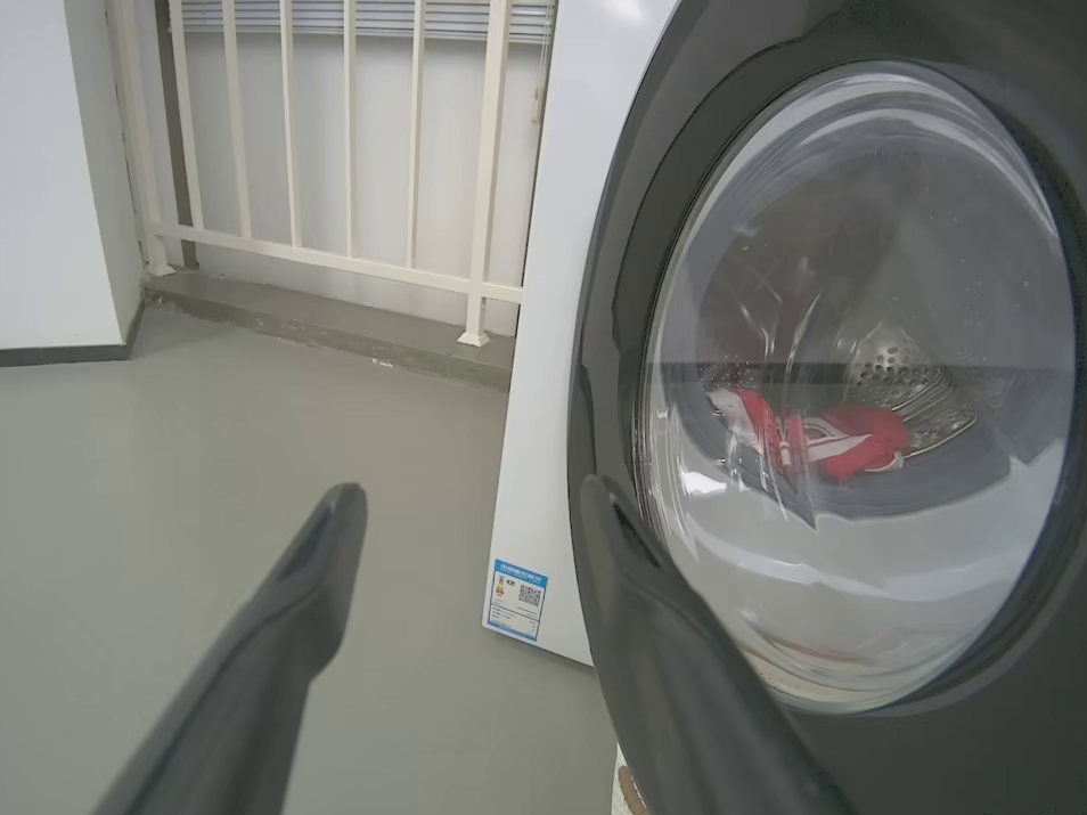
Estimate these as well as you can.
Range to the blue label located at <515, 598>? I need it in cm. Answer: 59 centimetres
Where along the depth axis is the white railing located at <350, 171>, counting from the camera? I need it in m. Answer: 1.13 metres
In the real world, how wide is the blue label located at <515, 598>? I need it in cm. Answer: 6 centimetres
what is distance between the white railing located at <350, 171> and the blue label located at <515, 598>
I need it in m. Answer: 0.91 metres
